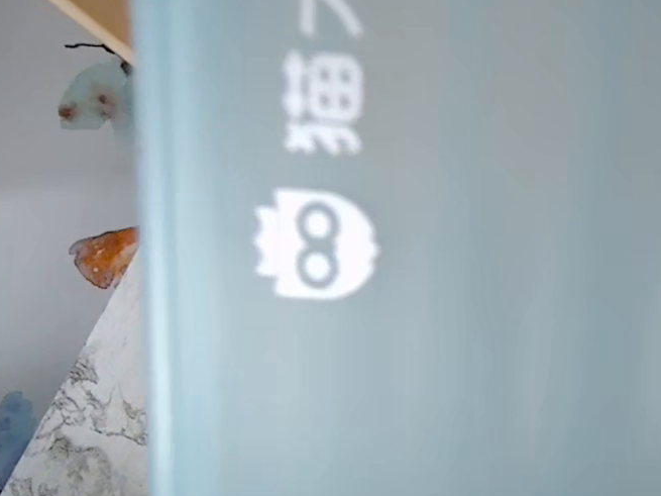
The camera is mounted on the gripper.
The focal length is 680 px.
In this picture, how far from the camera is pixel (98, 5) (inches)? Looks like 7.6 inches.
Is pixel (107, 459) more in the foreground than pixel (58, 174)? Yes.
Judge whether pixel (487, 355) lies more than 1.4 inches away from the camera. Yes.
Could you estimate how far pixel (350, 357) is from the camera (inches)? About 2.4 inches from the camera.
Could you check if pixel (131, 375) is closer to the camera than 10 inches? No.
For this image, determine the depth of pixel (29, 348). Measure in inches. The depth is 26.1 inches.
